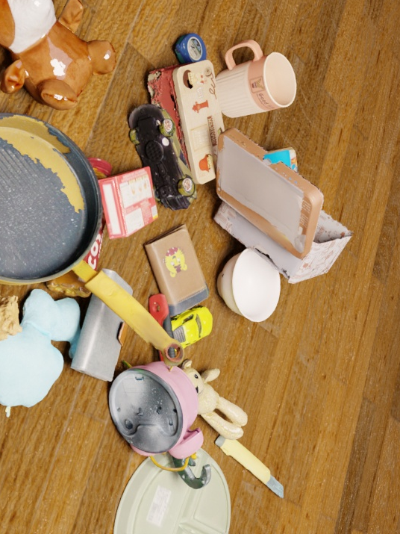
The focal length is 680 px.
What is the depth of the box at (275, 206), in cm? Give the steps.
Edges: (217, 142), (344, 247)
Physical size ≈ 24.4 cm
Size in the image = √((344 − 217)² + (247 − 142)²) = 165 px
Distance = focal length × physical size / size in the image = 680 × 24.4 / 165 = 100.6 cm
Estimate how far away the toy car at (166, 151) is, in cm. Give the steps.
Edges: (140, 105), (187, 208)
Physical size ≈ 15.9 cm
Size in the image = √((187 − 140)² + (208 − 105)²) = 113 px
Distance = focal length × physical size / size in the image = 680 × 15.9 / 113 = 95.7 cm
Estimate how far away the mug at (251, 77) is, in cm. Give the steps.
Edges: (214, 80), (296, 80)
Physical size ≈ 12.9 cm
Size in the image = 296 − 214 = 82 px
Distance = focal length × physical size / size in the image = 680 × 12.9 / 82 = 107.0 cm
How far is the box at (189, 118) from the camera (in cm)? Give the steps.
Edges: (177, 65), (202, 185)
Physical size ≈ 17.9 cm
Size in the image = √((202 − 177)² + (185 − 65)²) = 123 px
Distance = focal length × physical size / size in the image = 680 × 17.9 / 123 = 99.0 cm
